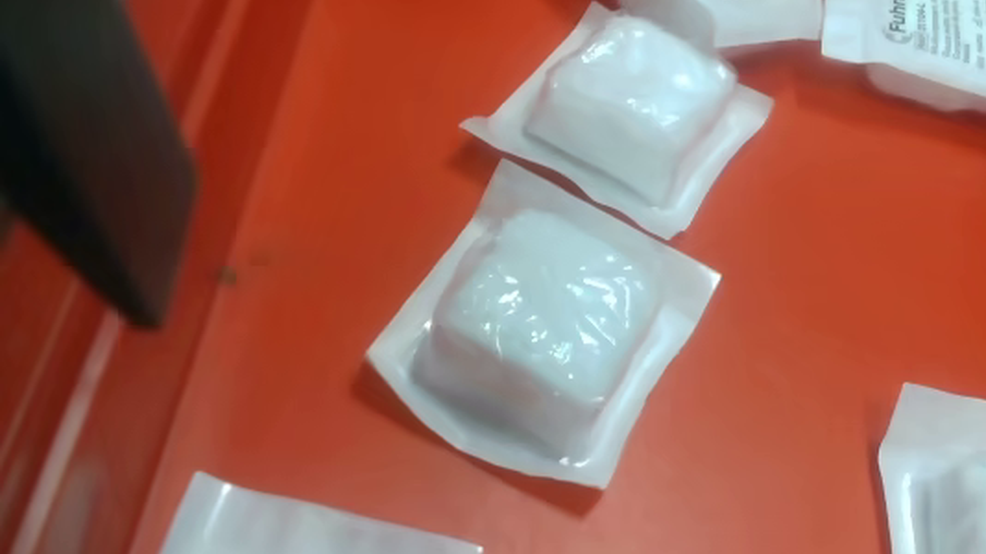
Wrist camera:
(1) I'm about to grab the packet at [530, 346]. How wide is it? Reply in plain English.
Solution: Edge to edge, the packet at [530, 346] spans 6.8 centimeters.
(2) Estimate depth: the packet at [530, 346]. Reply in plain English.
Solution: The packet at [530, 346] is at a depth of 27.5 centimeters.
